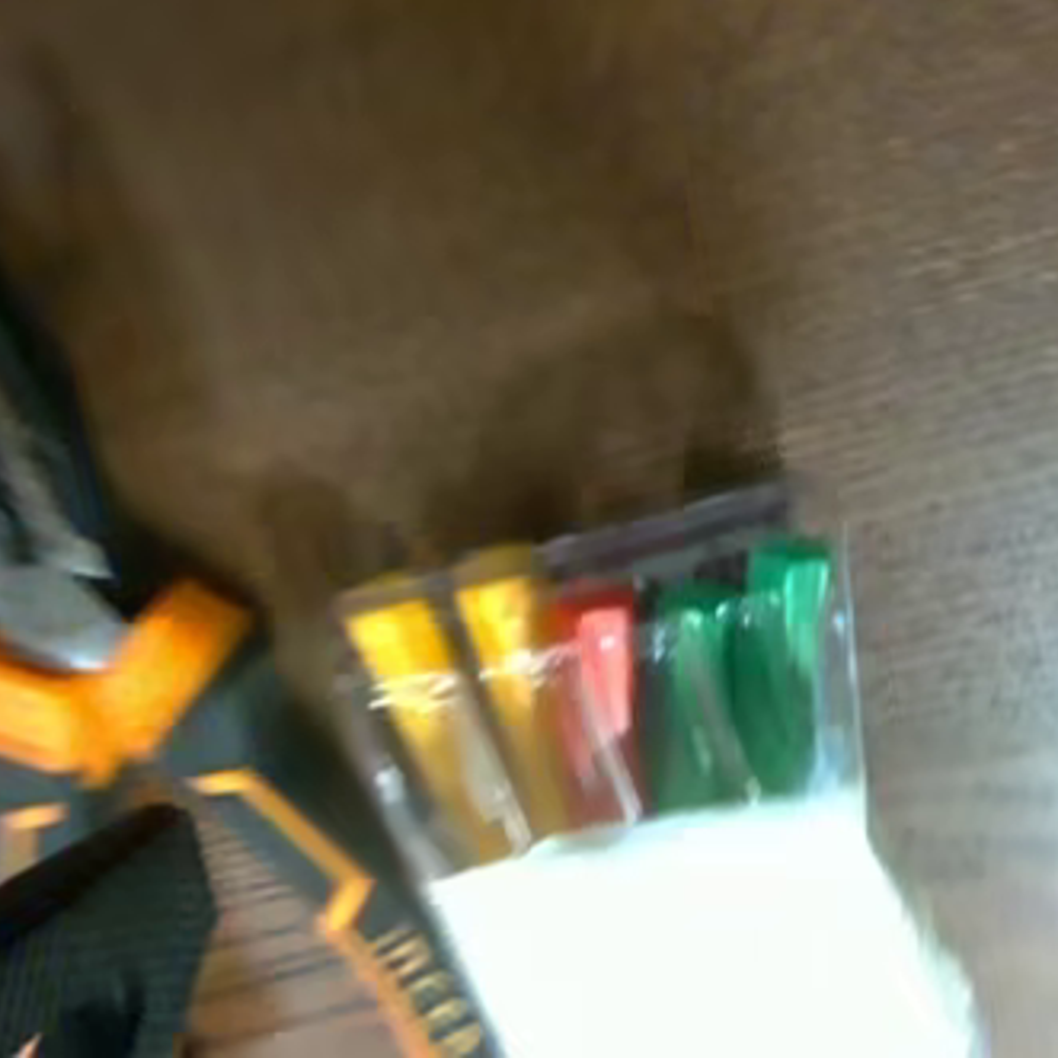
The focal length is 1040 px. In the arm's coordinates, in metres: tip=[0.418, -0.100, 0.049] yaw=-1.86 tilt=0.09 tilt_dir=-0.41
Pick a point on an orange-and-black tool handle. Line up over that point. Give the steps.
Orange-and-black tool handle: at (254, 755)
Going straight down, the gripper lands at: (671, 665)
Error right in the image ~ -0.057 m
Error up in the image ~ -0.019 m
Image right, in the arm's axes = (cos(yaw), sin(yaw)) = (cos(-1.86), sin(-1.86)) = (-0.285, -0.958)
Image up, in the arm's axes = (-sin(yaw), cos(yaw)) = (0.958, -0.285)
Move = error right * image right + error up * image up = -0.057 * (-0.285, -0.958) + (-0.019) * (0.958, -0.285) = (-0.002, 0.060) m
Target = tip + move = (0.418, -0.100) + (-0.002, 0.060) = (0.416, -0.040) m
Length of the move = sqrt((-0.002)**2 + 0.060**2) = 0.060 m
Lined up before moving (within 0.02 m)? 0.060 >= 0.02, so no
